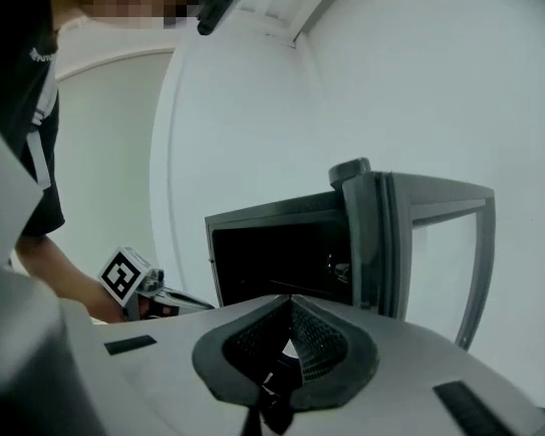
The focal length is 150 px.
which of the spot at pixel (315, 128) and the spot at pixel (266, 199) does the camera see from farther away The spot at pixel (315, 128)
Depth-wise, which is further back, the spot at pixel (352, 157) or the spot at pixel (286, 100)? The spot at pixel (286, 100)
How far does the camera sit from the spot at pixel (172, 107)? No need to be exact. 0.68 meters
